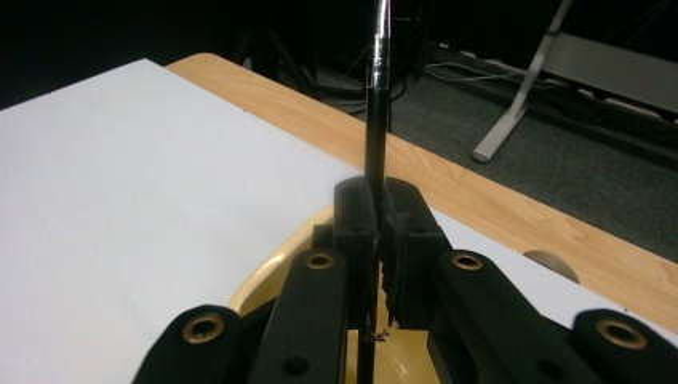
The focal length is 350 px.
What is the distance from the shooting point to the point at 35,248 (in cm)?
26.4

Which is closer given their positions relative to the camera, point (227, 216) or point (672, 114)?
point (227, 216)

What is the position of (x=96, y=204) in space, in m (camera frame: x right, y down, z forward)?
(-0.208, 0.011, 0.298)

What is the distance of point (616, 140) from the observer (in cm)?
152.7

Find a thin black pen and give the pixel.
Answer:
(374, 120)

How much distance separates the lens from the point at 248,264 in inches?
10.42

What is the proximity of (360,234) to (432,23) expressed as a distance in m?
1.73

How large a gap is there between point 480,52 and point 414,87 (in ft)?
1.59

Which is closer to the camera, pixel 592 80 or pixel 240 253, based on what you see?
pixel 240 253

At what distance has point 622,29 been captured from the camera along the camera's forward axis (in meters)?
1.32

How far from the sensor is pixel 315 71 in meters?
1.55

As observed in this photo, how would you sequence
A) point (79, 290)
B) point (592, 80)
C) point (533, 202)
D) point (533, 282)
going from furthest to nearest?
point (592, 80), point (533, 202), point (533, 282), point (79, 290)

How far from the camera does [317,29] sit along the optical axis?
58.16 inches

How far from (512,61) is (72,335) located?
2109 mm

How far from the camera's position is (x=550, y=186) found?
1.31 m

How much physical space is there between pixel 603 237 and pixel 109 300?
42.2cm

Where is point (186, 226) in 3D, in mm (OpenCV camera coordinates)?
(-126, 29, 287)

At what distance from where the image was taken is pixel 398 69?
5.522 ft
